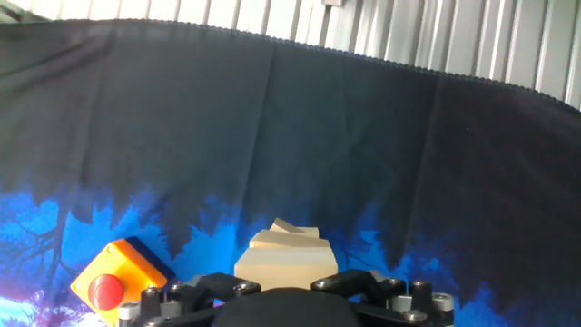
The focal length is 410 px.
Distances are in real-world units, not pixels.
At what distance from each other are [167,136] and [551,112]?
0.495 m

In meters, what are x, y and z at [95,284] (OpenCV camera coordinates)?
(-0.218, 0.138, 0.455)

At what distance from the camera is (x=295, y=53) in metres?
0.540

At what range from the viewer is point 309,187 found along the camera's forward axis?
533 millimetres

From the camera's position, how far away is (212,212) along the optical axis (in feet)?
1.760

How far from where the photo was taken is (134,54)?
1.799ft

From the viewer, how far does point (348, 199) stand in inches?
20.87

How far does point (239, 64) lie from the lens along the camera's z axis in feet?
1.780

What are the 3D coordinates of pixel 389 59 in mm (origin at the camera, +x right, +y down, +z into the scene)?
(127, -131, 538)

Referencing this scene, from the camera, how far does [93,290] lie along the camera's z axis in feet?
1.494

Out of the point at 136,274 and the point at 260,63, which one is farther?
the point at 260,63

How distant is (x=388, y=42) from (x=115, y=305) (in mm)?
459

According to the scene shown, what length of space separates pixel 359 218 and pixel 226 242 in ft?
0.578

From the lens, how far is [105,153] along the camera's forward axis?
54.5 cm

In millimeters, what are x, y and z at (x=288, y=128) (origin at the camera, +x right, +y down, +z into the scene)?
(-7, -41, 537)

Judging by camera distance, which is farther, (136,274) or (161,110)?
(161,110)

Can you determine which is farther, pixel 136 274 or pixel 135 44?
pixel 135 44

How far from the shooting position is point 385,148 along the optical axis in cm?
53.1

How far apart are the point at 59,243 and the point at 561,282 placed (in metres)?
0.646

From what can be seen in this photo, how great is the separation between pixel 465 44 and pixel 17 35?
0.596m

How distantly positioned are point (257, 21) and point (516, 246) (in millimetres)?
442
